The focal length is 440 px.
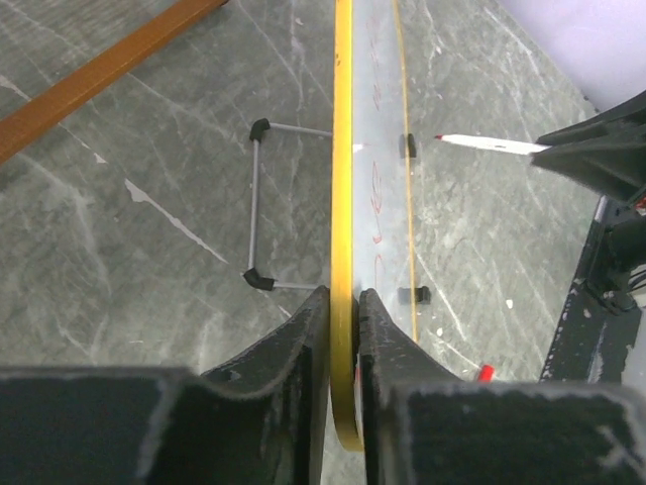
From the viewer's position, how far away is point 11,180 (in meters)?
0.321

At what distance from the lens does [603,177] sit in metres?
0.311

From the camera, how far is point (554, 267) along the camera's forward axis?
518 mm

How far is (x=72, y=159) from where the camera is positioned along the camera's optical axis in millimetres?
341

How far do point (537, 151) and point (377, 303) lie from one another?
276 mm

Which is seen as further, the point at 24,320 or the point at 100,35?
the point at 100,35

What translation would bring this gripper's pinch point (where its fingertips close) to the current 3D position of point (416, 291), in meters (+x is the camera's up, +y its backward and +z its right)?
(-0.029, -0.268, 0.083)

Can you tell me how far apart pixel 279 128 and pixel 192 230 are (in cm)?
13.2

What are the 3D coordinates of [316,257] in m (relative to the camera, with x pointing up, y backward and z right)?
(-0.013, -0.395, -0.005)

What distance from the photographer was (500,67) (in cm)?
60.1

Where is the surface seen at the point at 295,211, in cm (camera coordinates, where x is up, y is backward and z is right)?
(2.8, -40.0, -2.4)

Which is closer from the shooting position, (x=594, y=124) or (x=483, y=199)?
(x=594, y=124)

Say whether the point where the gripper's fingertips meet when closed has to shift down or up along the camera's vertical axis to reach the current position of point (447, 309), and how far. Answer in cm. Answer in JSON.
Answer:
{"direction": "down", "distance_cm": 5.0}

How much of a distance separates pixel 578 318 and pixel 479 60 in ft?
1.212

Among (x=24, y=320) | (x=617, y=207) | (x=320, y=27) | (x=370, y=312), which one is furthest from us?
(x=617, y=207)

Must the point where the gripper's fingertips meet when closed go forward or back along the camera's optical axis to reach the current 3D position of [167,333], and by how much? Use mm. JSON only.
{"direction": "forward", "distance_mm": 179}

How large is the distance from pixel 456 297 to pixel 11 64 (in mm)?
428

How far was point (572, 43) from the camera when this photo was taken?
67.4cm

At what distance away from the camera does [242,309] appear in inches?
13.98

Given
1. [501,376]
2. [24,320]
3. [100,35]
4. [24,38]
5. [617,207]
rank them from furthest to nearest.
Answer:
[617,207] → [501,376] → [100,35] → [24,38] → [24,320]

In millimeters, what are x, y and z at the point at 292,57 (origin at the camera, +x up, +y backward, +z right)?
(191, -453, -31)

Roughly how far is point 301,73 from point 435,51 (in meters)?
0.209

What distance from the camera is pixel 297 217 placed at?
39.9 centimetres

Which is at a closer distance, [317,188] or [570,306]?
[317,188]

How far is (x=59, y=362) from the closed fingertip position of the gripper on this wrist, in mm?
241

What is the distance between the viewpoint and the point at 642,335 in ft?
1.778

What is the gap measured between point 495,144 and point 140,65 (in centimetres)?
30.6
